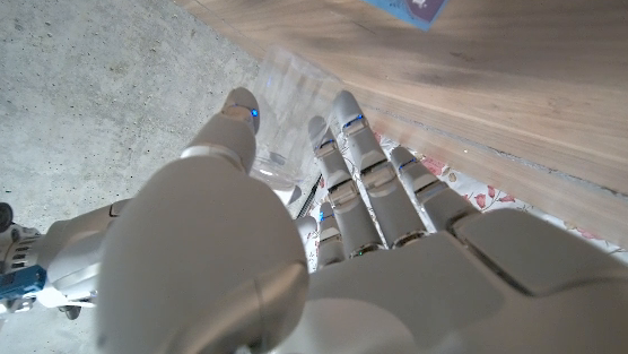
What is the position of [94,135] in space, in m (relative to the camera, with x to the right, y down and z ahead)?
(-0.524, -0.090, 0.614)

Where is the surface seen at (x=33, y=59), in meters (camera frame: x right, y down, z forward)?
(-0.559, -0.214, 0.523)

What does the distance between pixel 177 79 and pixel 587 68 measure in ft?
2.426

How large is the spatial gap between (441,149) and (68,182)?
0.841m

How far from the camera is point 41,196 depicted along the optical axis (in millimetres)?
606

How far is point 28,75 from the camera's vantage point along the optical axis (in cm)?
52.7

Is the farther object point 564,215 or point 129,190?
point 129,190

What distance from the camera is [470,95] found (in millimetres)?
184

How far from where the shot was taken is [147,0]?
1.884 ft

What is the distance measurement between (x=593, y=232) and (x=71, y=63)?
98.4cm

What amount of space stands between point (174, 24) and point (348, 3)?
61.1 cm

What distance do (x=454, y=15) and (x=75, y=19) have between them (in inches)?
28.30

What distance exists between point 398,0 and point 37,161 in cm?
80.7

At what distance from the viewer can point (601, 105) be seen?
116mm

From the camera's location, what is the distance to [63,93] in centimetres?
56.2

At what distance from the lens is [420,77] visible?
0.204m

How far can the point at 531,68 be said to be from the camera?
0.395 feet

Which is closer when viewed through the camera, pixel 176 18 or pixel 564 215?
pixel 564 215

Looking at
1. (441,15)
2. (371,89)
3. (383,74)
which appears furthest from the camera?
(371,89)

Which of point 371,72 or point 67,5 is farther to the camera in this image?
point 67,5

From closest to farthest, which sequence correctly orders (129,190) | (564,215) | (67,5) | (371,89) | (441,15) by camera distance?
(441,15) < (371,89) < (564,215) < (67,5) < (129,190)

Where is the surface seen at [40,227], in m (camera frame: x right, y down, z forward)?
(-0.680, 0.117, 0.627)

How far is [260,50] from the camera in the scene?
0.538 metres
